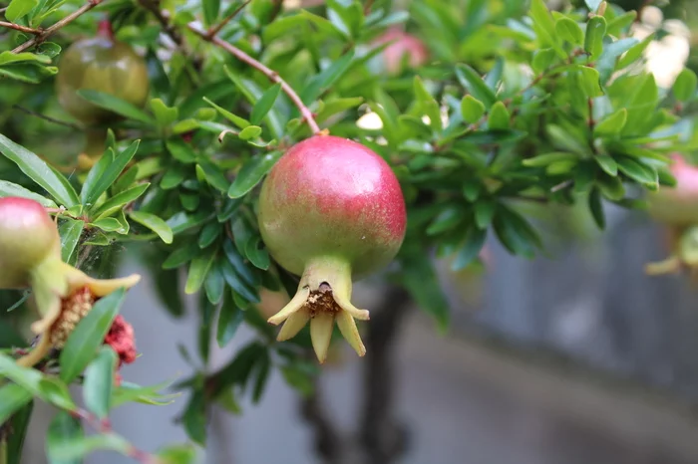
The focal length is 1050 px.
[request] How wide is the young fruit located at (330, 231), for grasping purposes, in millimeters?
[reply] 48mm
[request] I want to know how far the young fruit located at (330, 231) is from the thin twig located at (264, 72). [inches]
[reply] 3.6in
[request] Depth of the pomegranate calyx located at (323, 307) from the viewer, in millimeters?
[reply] 365mm
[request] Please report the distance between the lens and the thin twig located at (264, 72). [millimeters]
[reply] 412mm
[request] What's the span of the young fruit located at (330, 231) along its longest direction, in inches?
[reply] 3.0in
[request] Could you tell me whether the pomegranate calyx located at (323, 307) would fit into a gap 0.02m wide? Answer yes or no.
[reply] No
